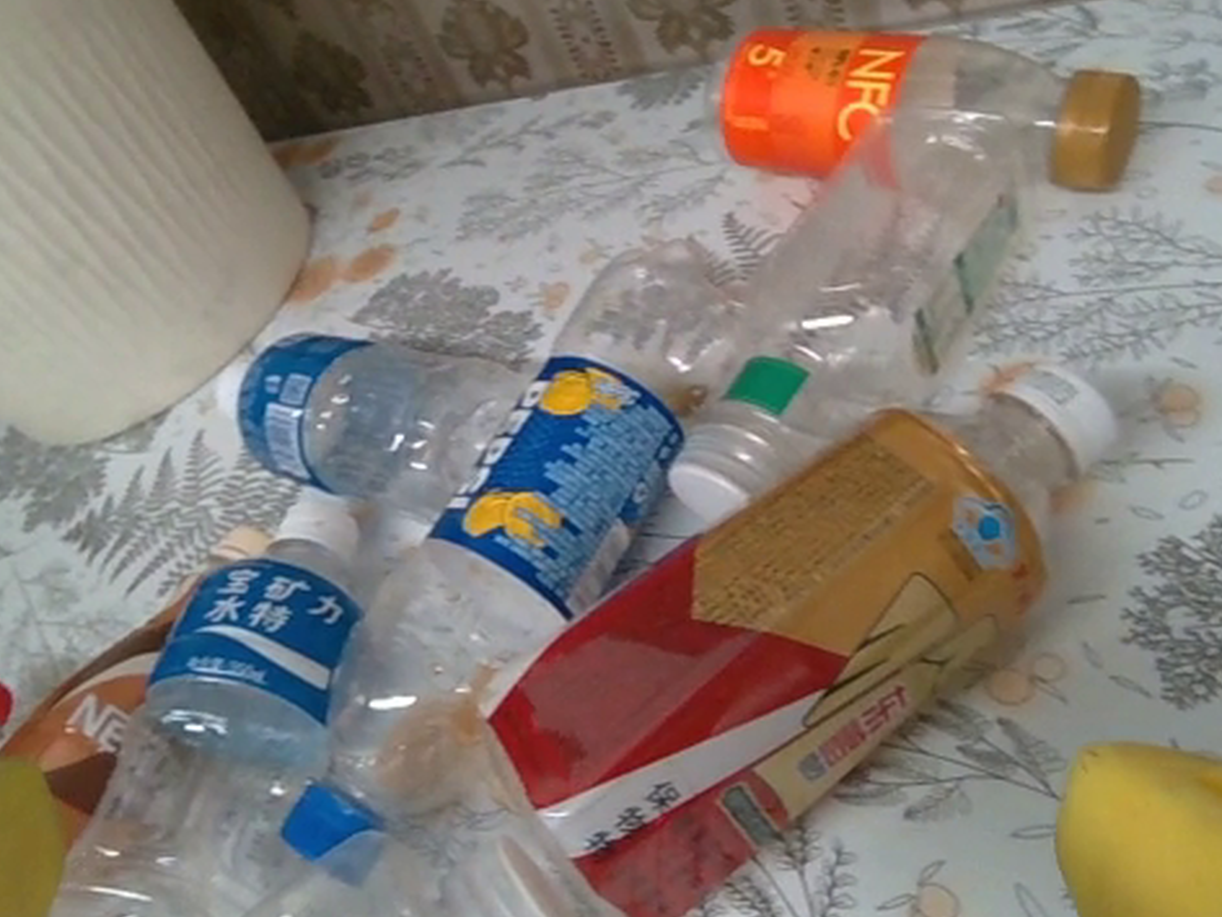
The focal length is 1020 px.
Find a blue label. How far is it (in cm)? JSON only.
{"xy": [565, 485], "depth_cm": 31.2}
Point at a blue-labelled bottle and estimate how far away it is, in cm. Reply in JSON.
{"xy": [179, 853], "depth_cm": 33.2}
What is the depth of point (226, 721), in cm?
30.8
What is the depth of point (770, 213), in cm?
44.3
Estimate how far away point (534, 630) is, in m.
0.304
